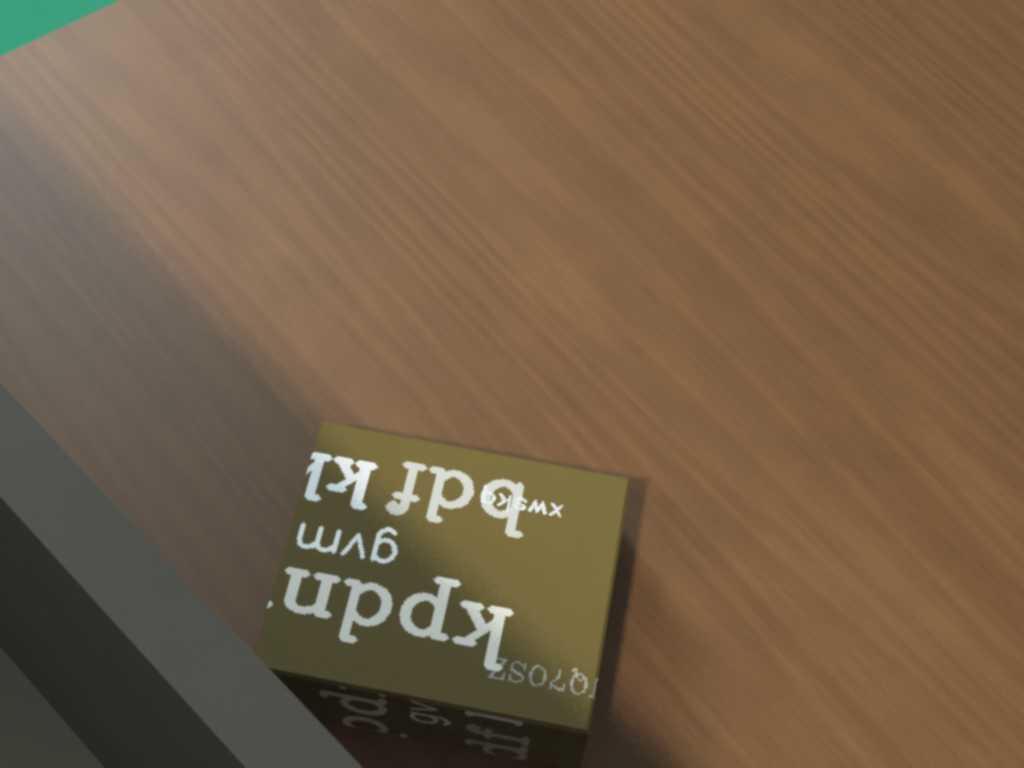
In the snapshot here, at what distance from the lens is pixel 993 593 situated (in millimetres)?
430

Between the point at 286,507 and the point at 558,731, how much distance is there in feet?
0.34

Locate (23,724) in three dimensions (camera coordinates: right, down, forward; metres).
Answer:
(-0.121, 0.084, 0.394)

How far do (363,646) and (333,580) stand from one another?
19 mm

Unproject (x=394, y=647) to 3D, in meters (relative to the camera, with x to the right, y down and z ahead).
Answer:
(-0.028, 0.063, 0.383)

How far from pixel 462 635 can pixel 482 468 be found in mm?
47

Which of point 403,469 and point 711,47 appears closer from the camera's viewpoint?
point 403,469

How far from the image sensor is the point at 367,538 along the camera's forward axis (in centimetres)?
39.8

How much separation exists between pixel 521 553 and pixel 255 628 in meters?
0.07

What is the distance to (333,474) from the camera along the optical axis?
0.41 metres

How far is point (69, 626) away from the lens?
0.27 meters

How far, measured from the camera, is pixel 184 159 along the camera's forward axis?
49.6cm

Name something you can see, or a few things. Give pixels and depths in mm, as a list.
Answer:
- box (447,594): 391 mm

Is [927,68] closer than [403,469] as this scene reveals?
No

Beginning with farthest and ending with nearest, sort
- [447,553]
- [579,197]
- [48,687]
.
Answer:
1. [579,197]
2. [447,553]
3. [48,687]

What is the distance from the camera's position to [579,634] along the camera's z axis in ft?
1.27

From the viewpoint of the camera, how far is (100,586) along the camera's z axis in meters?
0.23

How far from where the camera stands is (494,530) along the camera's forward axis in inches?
15.80
